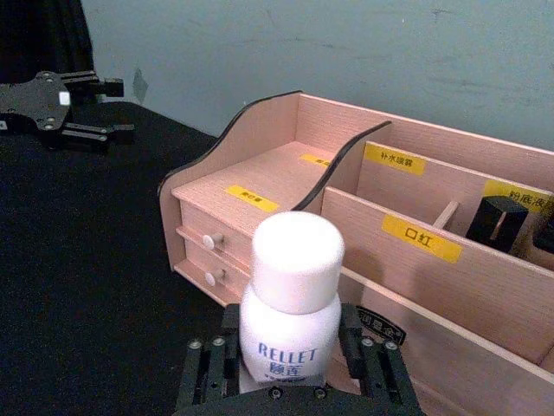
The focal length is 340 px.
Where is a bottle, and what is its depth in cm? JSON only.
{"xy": [291, 302], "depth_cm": 11.9}
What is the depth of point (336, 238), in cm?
12.1
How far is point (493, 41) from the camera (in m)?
0.307
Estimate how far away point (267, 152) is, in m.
0.358
